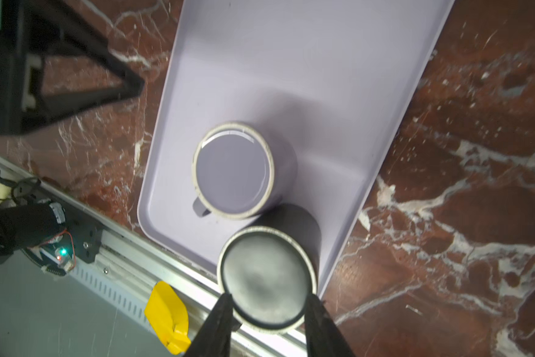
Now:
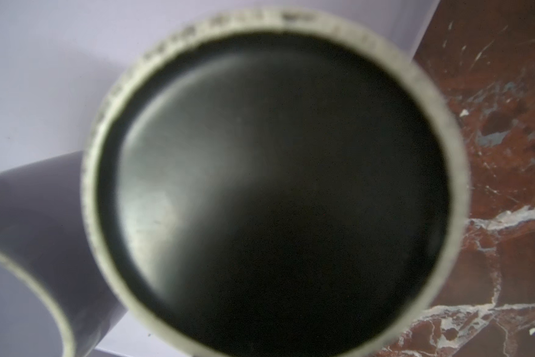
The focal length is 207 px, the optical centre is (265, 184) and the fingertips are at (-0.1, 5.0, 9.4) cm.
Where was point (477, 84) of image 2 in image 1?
[491, 56]
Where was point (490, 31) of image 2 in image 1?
[494, 24]
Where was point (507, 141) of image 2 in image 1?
[527, 93]
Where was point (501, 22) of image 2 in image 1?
[501, 18]
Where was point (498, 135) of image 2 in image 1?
[517, 88]
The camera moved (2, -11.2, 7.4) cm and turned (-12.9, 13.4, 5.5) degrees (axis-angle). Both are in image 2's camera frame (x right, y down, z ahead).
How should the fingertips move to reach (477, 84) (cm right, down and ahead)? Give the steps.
Same point in image 1: (491, 56)
Lens distortion: small, but non-square pixels can throw off triangulation
Depth: about 12.0 cm
Right of the camera: about 12.4 cm
Down from the camera: about -5.4 cm
From the fingertips = (right, down, depth) - fingertips = (12.4, -5.4, 12.0) - (-0.1, 5.0, 9.4) = (12.5, -10.4, 2.6) cm
Between the fingers? no
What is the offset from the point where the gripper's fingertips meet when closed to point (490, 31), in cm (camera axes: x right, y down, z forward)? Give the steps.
Same point in image 1: (494, 24)
Lens distortion: small, but non-square pixels can throw off triangulation
Depth: about 11.2 cm
Right of the camera: about 12.2 cm
Down from the camera: about -7.8 cm
From the fingertips = (right, down, depth) - fingertips = (12.2, -7.8, 11.2) - (-0.1, 5.0, 9.4) = (12.3, -12.8, 1.8) cm
Between the fingers? no
